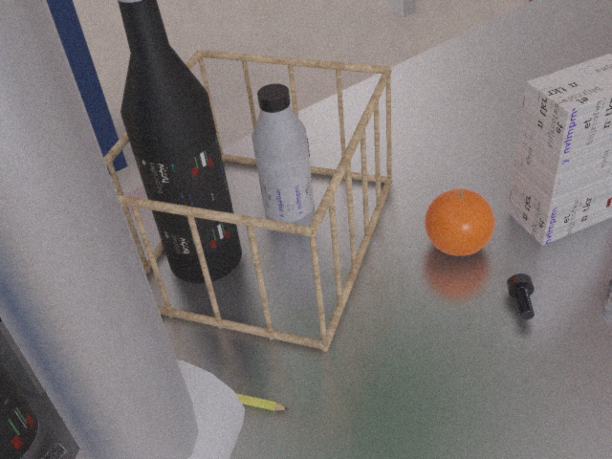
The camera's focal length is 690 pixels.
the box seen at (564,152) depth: 61.2 cm
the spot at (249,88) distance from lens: 75.1 cm
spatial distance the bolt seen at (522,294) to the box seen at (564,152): 13.1 cm
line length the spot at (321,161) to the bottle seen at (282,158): 15.8 cm
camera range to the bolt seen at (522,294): 62.4 cm
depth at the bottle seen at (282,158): 67.0 cm
